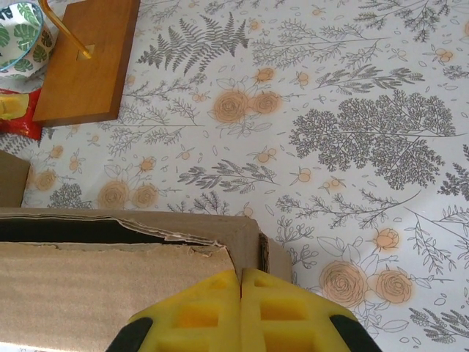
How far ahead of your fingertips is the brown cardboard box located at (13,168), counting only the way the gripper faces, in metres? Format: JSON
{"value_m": 0.256}
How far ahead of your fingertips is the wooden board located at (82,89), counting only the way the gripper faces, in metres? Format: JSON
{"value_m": 0.322}
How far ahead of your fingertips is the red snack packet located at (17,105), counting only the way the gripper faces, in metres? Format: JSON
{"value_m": 0.326}
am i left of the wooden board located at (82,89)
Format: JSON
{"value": false}
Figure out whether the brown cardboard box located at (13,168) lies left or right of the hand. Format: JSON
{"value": "left"}
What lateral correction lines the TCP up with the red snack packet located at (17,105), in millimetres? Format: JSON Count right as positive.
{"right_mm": -300}
